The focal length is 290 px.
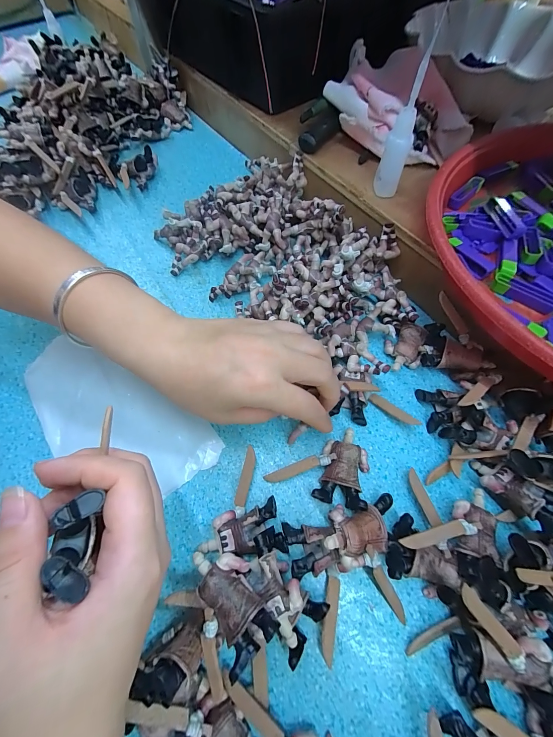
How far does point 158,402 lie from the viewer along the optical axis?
0.876 ft

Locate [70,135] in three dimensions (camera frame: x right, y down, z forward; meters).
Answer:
(-0.257, -0.291, 0.365)

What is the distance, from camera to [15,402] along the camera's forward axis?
270 millimetres

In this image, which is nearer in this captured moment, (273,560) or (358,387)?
(273,560)

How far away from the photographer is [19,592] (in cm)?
10.5

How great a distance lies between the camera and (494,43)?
1.379ft

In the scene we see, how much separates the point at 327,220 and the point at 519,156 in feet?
0.657

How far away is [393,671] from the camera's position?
18.5 cm

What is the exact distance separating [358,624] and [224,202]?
1.288 ft

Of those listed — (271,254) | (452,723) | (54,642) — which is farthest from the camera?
(271,254)

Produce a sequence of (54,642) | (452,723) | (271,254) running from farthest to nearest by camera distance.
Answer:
1. (271,254)
2. (452,723)
3. (54,642)

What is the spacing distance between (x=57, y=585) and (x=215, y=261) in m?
0.314

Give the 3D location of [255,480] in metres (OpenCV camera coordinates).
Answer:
(-0.017, 0.091, 0.238)

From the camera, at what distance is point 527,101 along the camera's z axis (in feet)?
1.090

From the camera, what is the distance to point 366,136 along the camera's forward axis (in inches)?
12.62

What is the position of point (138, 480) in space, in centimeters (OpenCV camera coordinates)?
(-6.4, 5.2, 13.5)

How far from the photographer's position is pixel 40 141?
0.358 meters

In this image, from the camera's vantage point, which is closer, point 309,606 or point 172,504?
point 309,606

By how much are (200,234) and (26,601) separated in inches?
12.84

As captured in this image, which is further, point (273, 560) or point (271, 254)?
point (271, 254)

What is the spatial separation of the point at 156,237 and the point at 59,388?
8.01 inches

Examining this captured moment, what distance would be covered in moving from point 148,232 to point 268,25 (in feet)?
0.787

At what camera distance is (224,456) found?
24.7 cm
